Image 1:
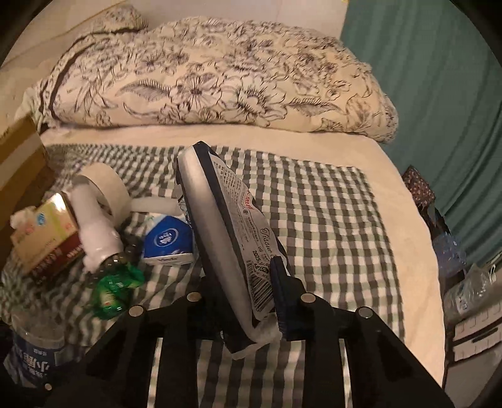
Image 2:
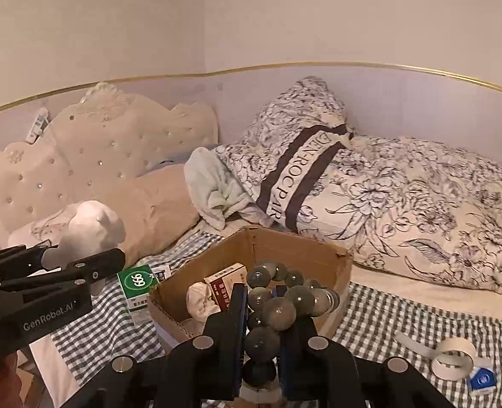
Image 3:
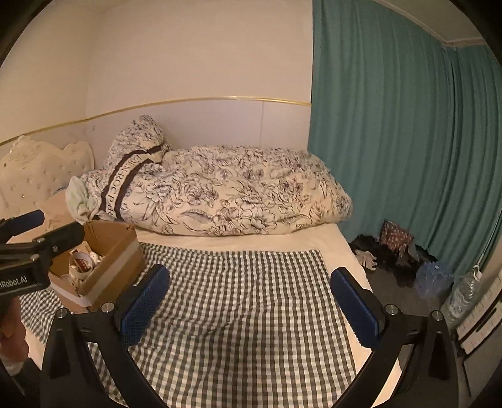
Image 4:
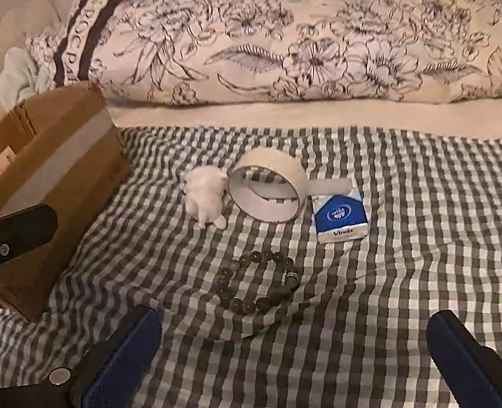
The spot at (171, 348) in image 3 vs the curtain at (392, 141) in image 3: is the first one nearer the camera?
yes

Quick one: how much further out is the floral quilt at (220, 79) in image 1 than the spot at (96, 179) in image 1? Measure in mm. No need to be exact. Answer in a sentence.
The offset in depth of the floral quilt at (220, 79) in image 1 relative to the spot at (96, 179) in image 1 is 168mm.

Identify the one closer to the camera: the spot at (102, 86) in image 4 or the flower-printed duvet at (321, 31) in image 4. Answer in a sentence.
Of the spot at (102, 86) in image 4 and the flower-printed duvet at (321, 31) in image 4, the lower depth value goes to the flower-printed duvet at (321, 31) in image 4.

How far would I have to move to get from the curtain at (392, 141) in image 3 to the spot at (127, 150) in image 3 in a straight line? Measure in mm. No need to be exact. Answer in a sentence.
The 3D distance between the curtain at (392, 141) in image 3 and the spot at (127, 150) in image 3 comes to 1863mm.

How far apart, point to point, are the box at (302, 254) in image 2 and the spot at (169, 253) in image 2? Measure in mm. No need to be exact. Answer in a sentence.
The direct distance between the box at (302, 254) in image 2 and the spot at (169, 253) in image 2 works out to 396mm.

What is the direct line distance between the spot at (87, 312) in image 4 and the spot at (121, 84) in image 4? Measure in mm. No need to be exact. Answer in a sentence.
The estimated distance from the spot at (121, 84) in image 4 to the spot at (87, 312) in image 4 is 443mm.

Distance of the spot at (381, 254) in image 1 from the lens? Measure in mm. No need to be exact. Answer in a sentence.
From where the picture was taken, the spot at (381, 254) in image 1 is about 189mm away.

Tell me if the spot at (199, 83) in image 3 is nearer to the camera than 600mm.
no

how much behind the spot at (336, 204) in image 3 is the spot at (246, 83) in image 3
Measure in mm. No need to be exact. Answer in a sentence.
The front-to-back separation from the spot at (336, 204) in image 3 back to the spot at (246, 83) in image 3 is 332mm.

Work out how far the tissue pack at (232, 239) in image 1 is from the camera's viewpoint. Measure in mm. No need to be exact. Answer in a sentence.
Along the camera's viewing axis, the tissue pack at (232, 239) in image 1 is 92mm out.

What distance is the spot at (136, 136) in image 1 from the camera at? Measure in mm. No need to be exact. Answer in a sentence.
The distance between the camera and the spot at (136, 136) in image 1 comes out to 327mm.

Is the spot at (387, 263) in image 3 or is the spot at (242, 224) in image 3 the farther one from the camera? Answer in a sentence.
Between the spot at (387, 263) in image 3 and the spot at (242, 224) in image 3, the more distant from the lens is the spot at (387, 263) in image 3.

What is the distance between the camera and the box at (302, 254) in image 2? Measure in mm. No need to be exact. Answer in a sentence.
The distance between the camera and the box at (302, 254) in image 2 comes out to 472mm.

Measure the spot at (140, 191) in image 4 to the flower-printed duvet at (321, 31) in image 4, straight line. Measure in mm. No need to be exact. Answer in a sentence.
Measured in 3D, the distance from the spot at (140, 191) in image 4 to the flower-printed duvet at (321, 31) in image 4 is 390mm.

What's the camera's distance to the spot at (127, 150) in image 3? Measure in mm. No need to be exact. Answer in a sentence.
The z-distance from the camera to the spot at (127, 150) in image 3 is 793mm.

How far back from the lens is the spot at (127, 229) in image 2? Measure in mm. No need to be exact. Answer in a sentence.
The distance from the camera to the spot at (127, 229) in image 2 is 640mm.

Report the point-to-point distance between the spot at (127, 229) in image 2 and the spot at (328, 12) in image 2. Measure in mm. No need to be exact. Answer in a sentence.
The direct distance between the spot at (127, 229) in image 2 and the spot at (328, 12) in image 2 works out to 1413mm.

